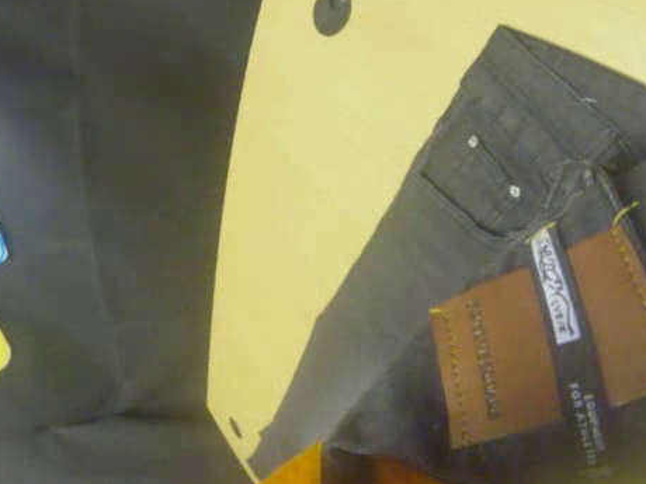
Of the surface at column 257, row 187 and the surface at column 597, row 24, the one in front from the camera's view is the surface at column 597, row 24.
The Euclidean distance from the surface at column 597, row 24 to the surface at column 257, row 187 measures 39.6 cm.
The estimated depth of the surface at column 288, row 250 from the camera is 45.6 cm.
Of the two, the surface at column 385, row 183 and the surface at column 30, row 94, the farther is the surface at column 30, row 94.
The depth at the surface at column 66, row 56 is 51.4 cm.
From the surface at column 288, row 250 to the surface at column 30, row 94 it is 46.8 cm.
